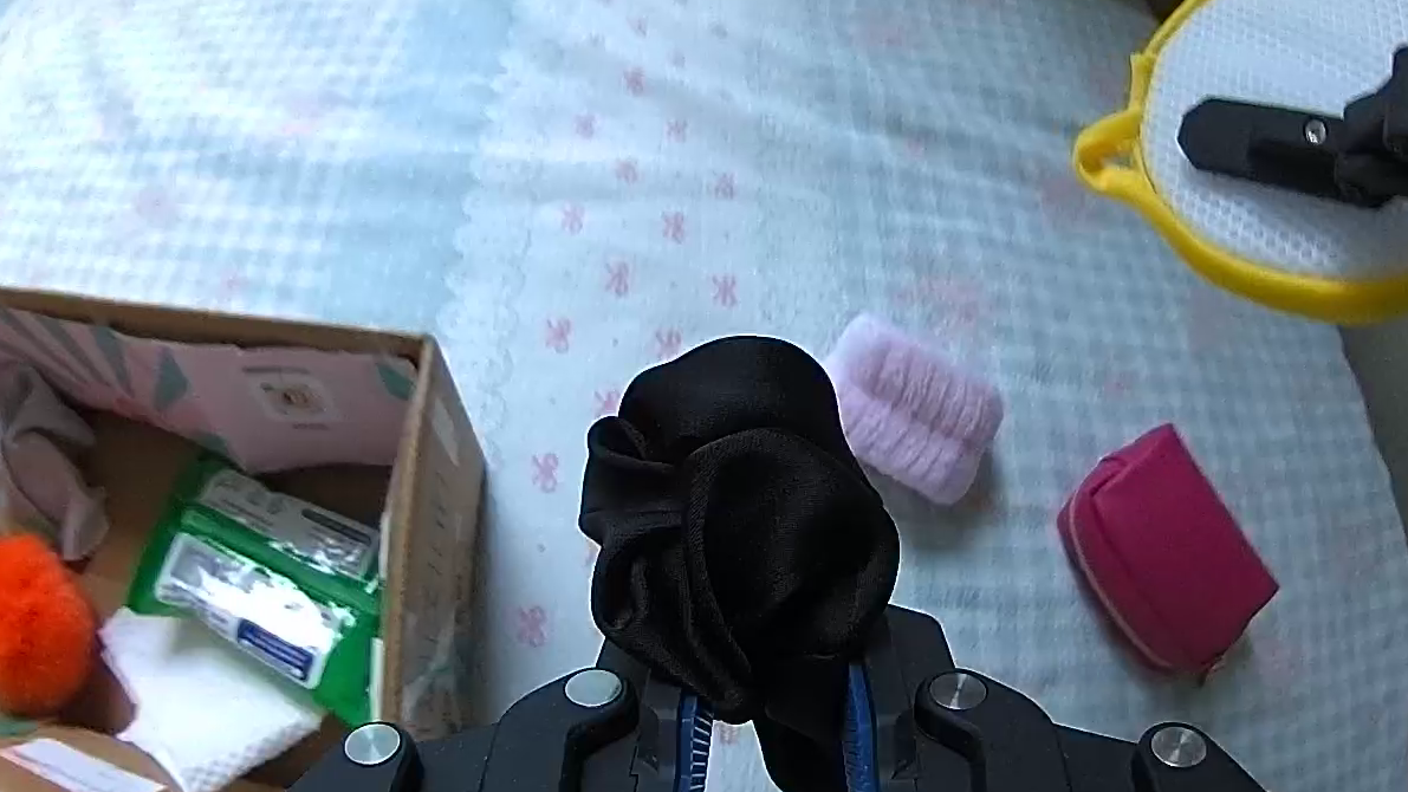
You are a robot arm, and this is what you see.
Given that the magenta pouch won't move, must the black satin scrunchie go left or right to reach it?
=> Right
The magenta pouch stays where it is. Does the white cloth at (198, 709) need to be moved left or right to reach it?
=> Right
To bring the open cardboard box at (434, 497) to the black satin scrunchie, should the robot move it toward the left or the right side of the image?
=> Right
which direction in depth does the open cardboard box at (434, 497) travel to get to the black satin scrunchie: farther from the camera or closer to it?
=> Closer
